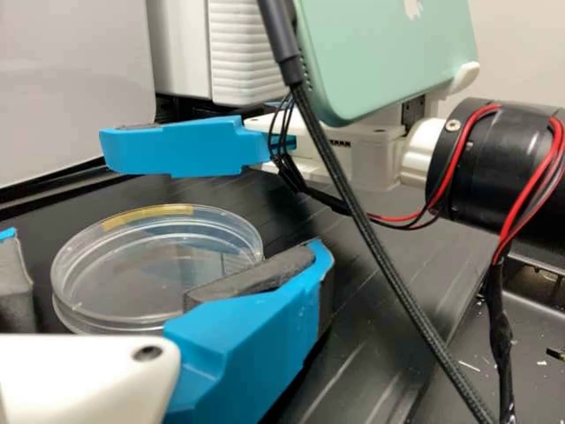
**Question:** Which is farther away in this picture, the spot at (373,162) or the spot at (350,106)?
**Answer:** The spot at (373,162)

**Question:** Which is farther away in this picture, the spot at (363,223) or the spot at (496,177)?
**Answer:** The spot at (496,177)

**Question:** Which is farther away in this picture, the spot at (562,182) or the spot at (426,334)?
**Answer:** The spot at (562,182)

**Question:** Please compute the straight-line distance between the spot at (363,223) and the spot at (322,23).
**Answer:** 2.4 inches

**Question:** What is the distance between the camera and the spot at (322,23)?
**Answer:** 4.6 inches

